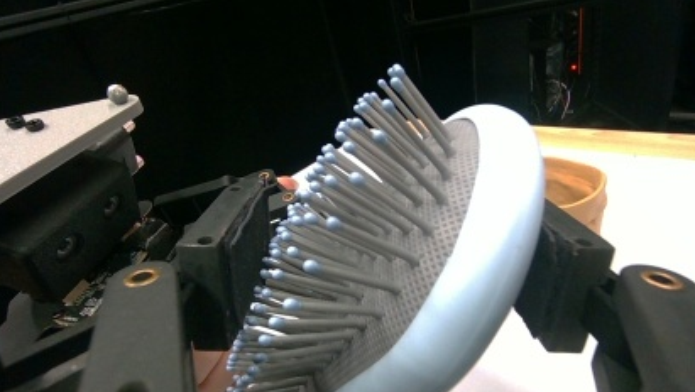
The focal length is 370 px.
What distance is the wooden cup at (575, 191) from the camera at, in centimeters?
25.2 cm.

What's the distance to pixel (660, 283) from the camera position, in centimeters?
6.5 cm.

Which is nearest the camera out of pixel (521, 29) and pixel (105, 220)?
Pixel (105, 220).

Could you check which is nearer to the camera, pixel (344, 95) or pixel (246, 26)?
Pixel (246, 26).

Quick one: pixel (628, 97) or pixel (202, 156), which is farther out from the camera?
Pixel (628, 97).

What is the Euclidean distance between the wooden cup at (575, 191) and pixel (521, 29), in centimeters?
142.2 cm.

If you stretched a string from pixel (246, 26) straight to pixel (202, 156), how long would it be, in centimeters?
43.5 cm.

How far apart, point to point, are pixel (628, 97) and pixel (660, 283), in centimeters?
185.5 cm.

